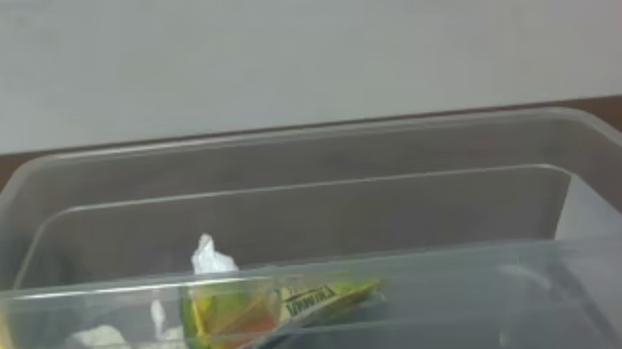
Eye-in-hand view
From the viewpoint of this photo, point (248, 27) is 581 mm away.
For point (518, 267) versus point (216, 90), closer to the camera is point (518, 267).
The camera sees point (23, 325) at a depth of 242 mm.
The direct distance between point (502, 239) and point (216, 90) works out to 314 mm.
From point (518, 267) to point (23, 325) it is 207 mm.
